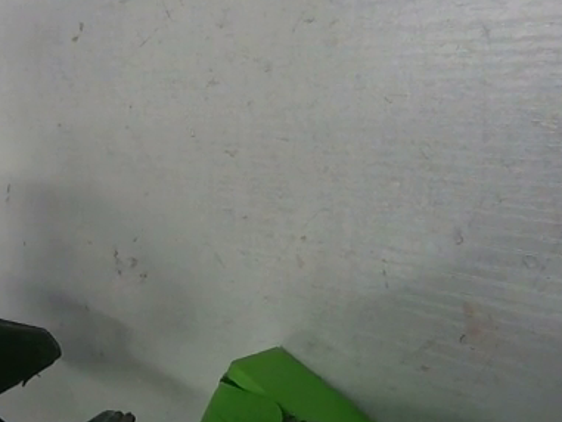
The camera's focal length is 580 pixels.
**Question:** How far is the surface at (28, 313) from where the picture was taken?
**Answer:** 30.0 centimetres

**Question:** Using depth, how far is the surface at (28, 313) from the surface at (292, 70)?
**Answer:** 21.1 centimetres

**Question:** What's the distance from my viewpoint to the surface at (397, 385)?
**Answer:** 16.9 centimetres

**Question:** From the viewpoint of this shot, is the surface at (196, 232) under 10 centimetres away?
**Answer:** no

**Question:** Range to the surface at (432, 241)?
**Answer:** 15.7 centimetres

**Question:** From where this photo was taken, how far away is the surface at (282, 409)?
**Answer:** 16.1 centimetres

